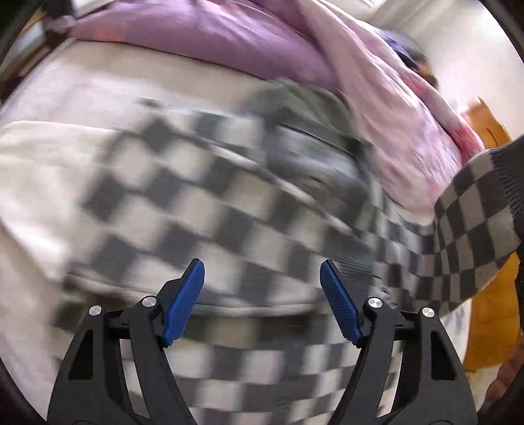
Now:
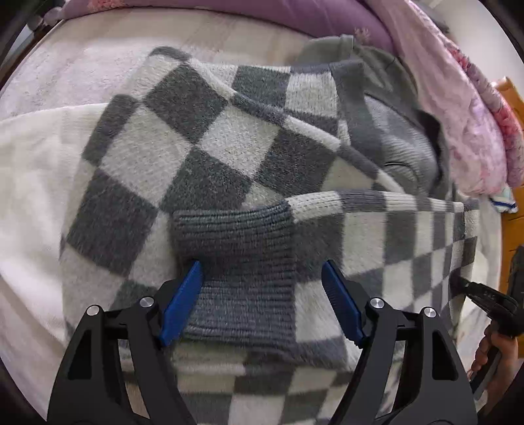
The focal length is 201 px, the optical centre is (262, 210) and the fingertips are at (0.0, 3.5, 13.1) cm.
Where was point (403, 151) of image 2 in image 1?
[316, 169]
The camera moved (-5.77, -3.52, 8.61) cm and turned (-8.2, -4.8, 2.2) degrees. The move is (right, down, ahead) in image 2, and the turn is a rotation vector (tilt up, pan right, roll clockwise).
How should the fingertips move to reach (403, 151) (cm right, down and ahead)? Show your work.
In image 1: (316, 169)
Lens distortion: too large to triangulate
Estimated depth ≈ 17.4 cm
Right of the camera ≈ 15.7 cm
Down from the camera ≈ -6.5 cm
Offset = (right, down, depth) - fingertips = (15.7, -6.5, 17.4) - (0.0, 3.5, 13.1) = (15.7, -10.0, 4.3) cm
Between the fingers? no
